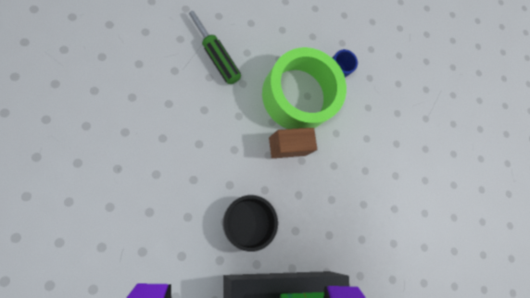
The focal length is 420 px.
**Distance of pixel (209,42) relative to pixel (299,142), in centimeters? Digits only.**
17.5

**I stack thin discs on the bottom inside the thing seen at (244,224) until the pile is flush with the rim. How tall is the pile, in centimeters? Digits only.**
2.3

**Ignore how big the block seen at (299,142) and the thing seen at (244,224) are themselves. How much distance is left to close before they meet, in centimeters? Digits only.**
5.5

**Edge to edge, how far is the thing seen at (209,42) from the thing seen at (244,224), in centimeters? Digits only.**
14.7

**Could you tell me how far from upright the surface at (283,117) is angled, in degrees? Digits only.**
1

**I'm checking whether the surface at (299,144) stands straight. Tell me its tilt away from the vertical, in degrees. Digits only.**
90

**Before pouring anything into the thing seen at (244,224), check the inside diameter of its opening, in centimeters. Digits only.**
5.8

